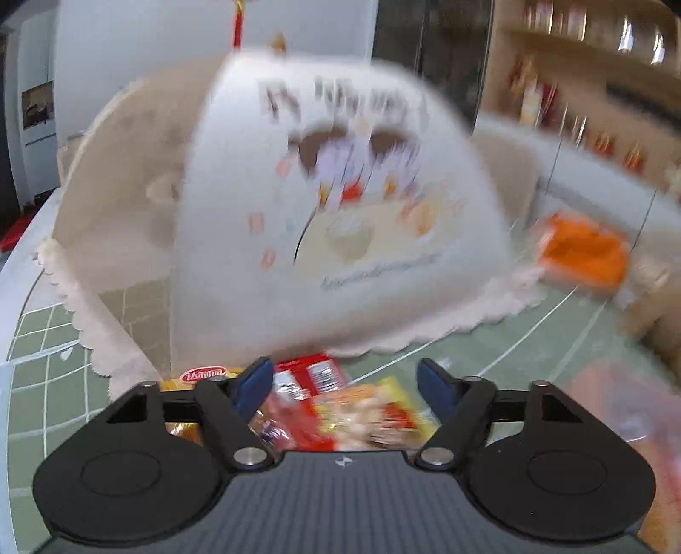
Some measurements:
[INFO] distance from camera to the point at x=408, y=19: 124.2 cm.
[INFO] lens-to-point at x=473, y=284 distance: 28.0 cm.
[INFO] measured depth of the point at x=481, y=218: 28.6 cm.
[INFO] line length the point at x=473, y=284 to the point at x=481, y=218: 6.6 cm.
